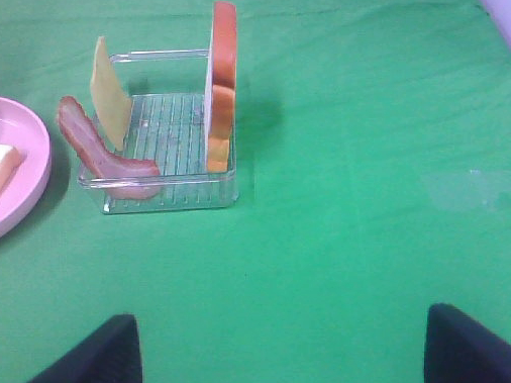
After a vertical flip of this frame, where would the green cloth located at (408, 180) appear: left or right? Right.
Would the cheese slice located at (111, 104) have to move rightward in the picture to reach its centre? Yes.
